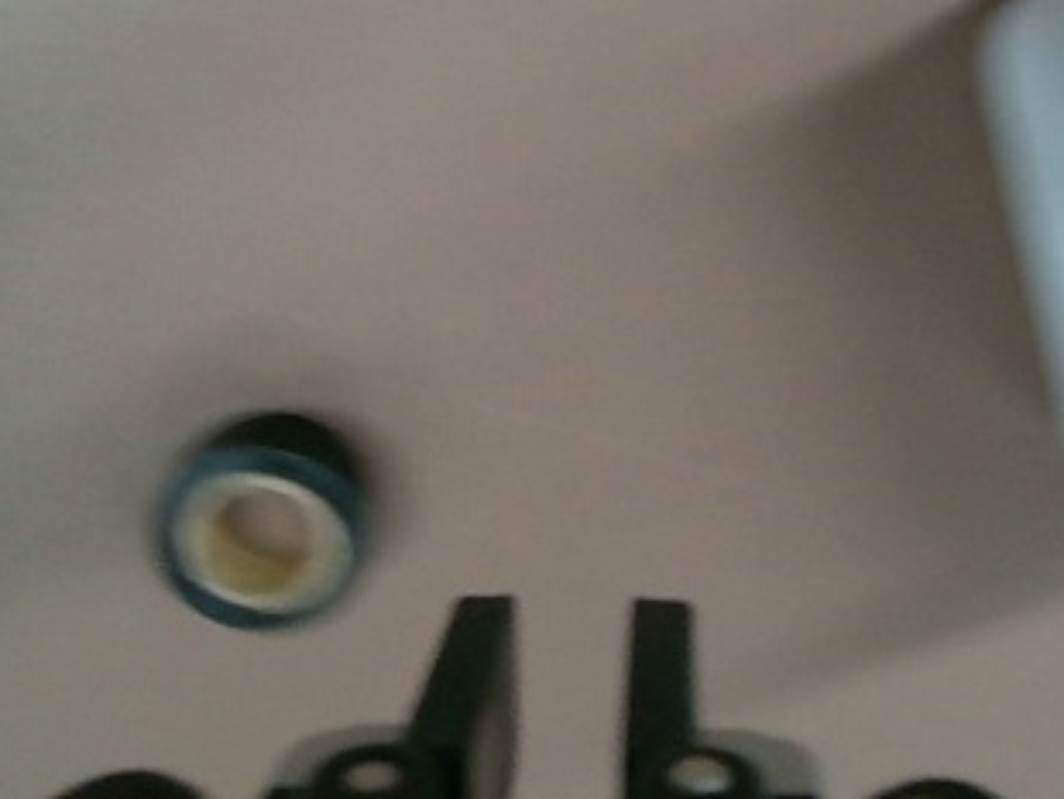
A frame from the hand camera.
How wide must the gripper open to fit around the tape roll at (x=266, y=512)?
Around 1.9 in, I'd say.
